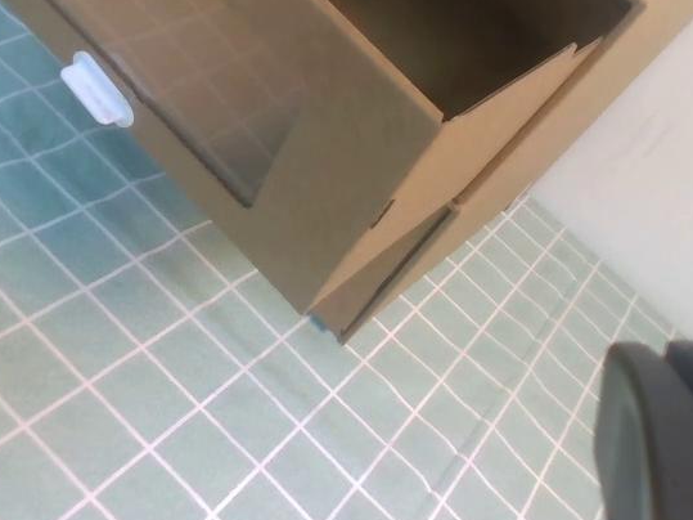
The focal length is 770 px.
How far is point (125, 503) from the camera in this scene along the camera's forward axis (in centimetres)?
38.6

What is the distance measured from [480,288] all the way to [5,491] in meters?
0.392

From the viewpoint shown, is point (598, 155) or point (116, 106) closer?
point (116, 106)

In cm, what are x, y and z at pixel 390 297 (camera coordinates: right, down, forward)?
(2.8, 2.5, 50.4)

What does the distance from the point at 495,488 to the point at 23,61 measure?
0.432m

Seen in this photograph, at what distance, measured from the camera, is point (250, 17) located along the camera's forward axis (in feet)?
0.854

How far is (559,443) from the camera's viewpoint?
568 millimetres

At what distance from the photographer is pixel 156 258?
49.4 centimetres

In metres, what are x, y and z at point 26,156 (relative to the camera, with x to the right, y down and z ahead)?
(-0.201, -0.065, 0.495)

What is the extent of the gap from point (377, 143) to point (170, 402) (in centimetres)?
23.8

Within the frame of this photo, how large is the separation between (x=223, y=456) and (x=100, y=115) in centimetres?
19.5

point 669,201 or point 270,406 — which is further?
point 669,201

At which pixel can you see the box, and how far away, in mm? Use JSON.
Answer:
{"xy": [347, 151], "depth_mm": 267}

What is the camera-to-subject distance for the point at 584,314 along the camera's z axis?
692 millimetres

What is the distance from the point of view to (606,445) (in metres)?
0.110

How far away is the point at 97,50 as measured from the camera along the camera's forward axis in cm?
34.3

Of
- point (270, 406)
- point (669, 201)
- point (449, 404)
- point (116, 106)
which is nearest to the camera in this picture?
point (116, 106)

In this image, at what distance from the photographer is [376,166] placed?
0.264 m
